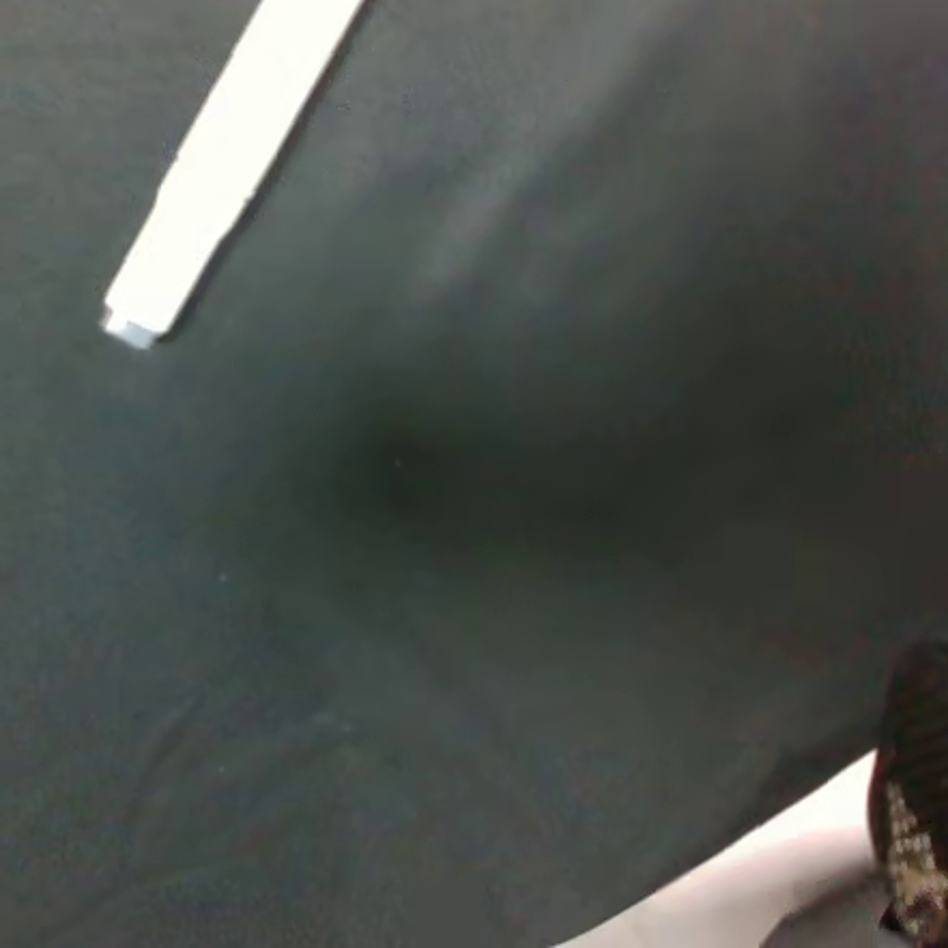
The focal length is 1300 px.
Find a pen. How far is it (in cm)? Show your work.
Pixel: (259, 110)
Edge pixels: (209, 96), (287, 141)
Size in the image = √((287 - 209)² + (141 - 96)²) = 90 px
True size ≈ 1.8 cm
Depth = focal length · true size / size in the image = 1300 · 1.8 / 90 = 26.0 cm
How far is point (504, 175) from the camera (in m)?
0.271
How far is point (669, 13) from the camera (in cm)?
26.9
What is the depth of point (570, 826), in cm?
30.5
